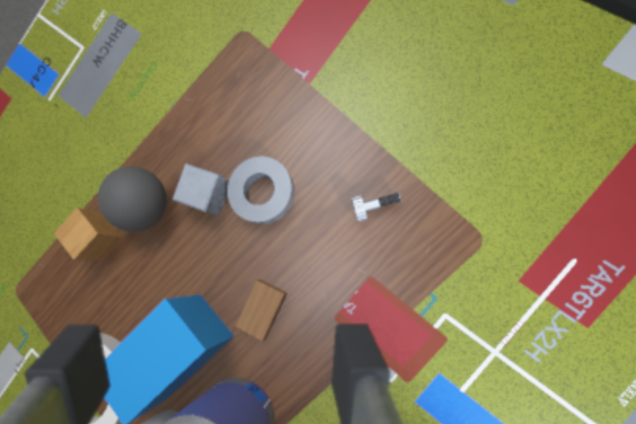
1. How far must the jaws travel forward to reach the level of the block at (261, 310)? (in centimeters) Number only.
21.8
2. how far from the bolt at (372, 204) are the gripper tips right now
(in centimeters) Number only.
25.9
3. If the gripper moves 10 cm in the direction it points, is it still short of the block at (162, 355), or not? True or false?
true
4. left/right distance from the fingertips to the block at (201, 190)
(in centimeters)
left 4.8
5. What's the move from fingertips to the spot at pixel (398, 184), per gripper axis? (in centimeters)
right 13.6 / up 0.1 / forward 25.3
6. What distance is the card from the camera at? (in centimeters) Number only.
33.3
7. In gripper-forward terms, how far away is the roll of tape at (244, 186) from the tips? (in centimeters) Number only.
27.2
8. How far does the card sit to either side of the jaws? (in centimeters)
right 12.9
